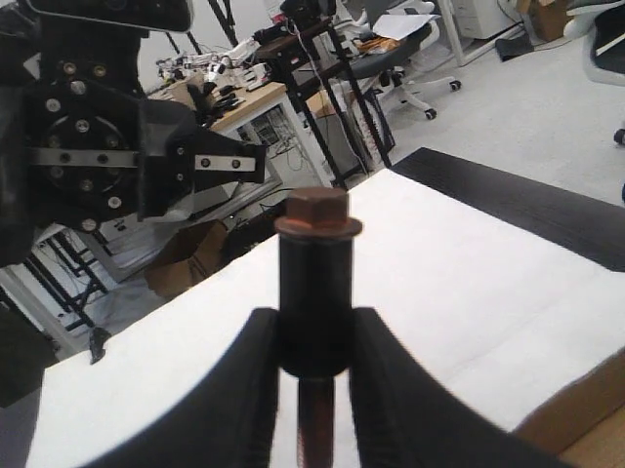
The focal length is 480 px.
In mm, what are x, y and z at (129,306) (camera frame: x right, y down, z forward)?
(-980, 500, 2545)

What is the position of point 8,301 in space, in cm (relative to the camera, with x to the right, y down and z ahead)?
(-163.8, 47.9, 257.8)

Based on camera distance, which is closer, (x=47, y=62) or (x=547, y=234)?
(x=47, y=62)

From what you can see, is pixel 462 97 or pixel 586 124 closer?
pixel 586 124

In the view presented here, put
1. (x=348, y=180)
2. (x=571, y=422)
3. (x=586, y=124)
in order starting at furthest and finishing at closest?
1. (x=348, y=180)
2. (x=586, y=124)
3. (x=571, y=422)

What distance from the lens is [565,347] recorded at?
36.5 centimetres

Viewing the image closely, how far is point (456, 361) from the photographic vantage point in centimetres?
39.9

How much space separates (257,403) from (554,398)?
0.914 ft

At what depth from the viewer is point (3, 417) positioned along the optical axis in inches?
25.87

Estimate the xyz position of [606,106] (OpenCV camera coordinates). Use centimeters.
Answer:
(123.9, -44.8, 204.2)

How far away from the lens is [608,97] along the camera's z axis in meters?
2.105

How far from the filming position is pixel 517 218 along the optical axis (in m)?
0.520

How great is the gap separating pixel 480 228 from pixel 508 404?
0.226 meters

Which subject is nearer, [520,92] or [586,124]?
[586,124]

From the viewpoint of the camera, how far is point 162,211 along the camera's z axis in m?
0.219

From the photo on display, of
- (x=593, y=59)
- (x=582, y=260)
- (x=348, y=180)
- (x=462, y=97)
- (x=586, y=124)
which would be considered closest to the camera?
(x=582, y=260)

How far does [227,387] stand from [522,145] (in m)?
2.217

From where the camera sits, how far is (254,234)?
2.120 meters

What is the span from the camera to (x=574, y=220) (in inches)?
18.76

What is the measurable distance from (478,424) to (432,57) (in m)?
3.886

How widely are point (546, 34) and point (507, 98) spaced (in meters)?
0.774

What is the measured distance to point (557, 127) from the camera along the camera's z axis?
2083 millimetres

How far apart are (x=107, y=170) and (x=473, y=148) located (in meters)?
2.226
